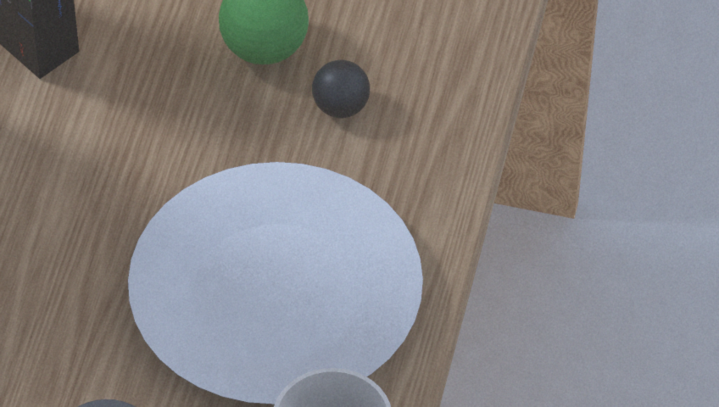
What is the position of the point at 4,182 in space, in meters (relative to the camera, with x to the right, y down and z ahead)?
(-0.257, -0.015, 2.351)

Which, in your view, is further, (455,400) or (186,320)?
(455,400)

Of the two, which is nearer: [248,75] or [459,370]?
[248,75]

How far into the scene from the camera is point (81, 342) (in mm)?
2269

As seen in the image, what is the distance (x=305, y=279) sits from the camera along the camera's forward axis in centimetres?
229.7

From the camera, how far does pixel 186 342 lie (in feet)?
7.40

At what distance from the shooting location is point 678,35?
3.22 meters

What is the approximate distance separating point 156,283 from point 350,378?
193 mm

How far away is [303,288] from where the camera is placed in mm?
2292

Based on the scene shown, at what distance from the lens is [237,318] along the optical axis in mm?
2277

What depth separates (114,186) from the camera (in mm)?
2349

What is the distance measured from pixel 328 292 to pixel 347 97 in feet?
0.51

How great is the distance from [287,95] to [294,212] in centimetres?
11.3

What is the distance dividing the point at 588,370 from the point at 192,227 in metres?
0.76

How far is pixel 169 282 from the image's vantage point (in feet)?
7.50

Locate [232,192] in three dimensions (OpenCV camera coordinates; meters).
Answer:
(-0.091, -0.008, 2.329)
